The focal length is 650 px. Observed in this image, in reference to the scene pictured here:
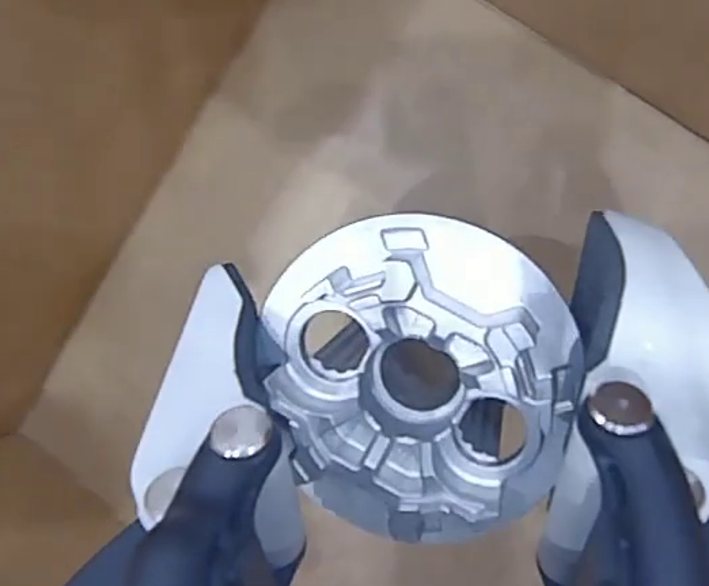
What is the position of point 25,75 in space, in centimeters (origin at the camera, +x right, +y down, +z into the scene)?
(-8.1, -5.1, 16.6)

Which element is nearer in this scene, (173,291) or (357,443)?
(357,443)

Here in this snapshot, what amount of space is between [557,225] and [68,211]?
15.1 centimetres

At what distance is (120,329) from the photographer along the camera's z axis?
0.822 feet

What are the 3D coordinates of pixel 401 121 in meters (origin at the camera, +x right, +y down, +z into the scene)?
(0.014, -0.053, 0.214)

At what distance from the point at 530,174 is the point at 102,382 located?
16.9 cm

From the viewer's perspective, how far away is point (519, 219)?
8.03 inches

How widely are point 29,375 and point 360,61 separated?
15.9 centimetres

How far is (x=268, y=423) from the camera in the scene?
9.3 cm

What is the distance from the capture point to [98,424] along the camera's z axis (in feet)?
0.84

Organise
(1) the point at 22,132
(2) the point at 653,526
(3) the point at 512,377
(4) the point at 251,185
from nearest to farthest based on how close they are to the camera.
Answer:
(2) the point at 653,526, (3) the point at 512,377, (1) the point at 22,132, (4) the point at 251,185

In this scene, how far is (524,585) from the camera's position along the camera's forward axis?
0.696 feet

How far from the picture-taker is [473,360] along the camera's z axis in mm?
108

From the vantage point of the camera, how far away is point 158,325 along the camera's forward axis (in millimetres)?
246

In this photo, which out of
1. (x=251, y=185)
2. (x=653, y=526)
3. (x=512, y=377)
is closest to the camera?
(x=653, y=526)

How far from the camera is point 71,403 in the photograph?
258 millimetres

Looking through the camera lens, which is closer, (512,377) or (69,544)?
(512,377)

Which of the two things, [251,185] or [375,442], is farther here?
[251,185]

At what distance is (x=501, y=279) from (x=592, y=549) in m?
0.04

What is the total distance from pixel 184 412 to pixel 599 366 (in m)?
0.06

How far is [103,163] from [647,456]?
0.18 m

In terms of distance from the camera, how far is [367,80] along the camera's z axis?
21.6 centimetres

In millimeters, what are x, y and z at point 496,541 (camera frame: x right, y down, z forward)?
(45, 83, 214)
